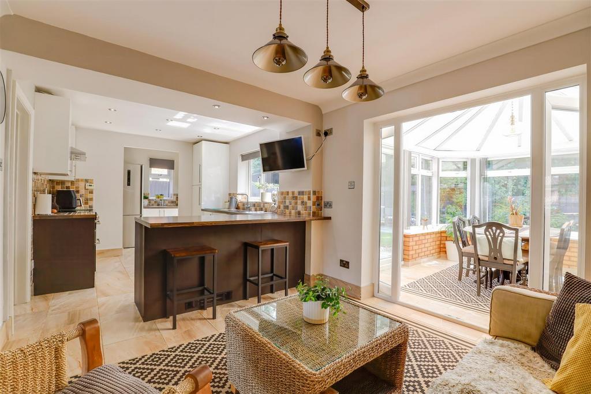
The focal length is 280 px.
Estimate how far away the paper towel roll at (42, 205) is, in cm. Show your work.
Edges: (43, 193), (43, 214)
True span ~ 26.1 cm
Span in the image = 214 - 193 = 21 px
Distance = focal length * true span / span in the image = 280 * 26.1 / 21 = 348.0 cm
